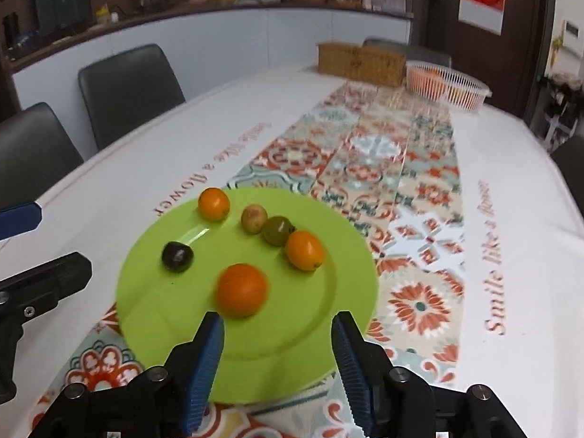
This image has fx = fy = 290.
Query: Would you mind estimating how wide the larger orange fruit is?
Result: 39 mm.
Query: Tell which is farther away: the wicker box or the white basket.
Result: The wicker box.
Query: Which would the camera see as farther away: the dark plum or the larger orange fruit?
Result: The dark plum.
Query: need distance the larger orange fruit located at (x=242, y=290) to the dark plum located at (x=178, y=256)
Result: 75 mm.
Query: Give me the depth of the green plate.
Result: 194 mm.
